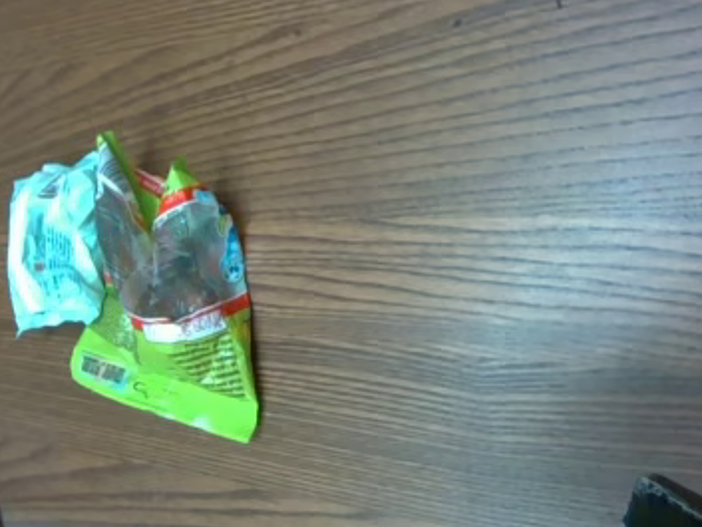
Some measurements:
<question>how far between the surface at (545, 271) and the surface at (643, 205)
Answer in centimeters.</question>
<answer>about 5.4 centimeters</answer>
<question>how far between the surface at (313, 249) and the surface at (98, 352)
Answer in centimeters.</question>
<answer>about 16.7 centimeters</answer>
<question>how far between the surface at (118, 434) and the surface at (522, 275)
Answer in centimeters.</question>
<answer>about 29.2 centimeters</answer>
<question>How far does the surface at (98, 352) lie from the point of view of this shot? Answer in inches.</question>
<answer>about 16.6 inches</answer>
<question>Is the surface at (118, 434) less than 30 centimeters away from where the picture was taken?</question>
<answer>no</answer>
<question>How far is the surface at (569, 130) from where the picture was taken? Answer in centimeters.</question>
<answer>about 33.1 centimeters</answer>
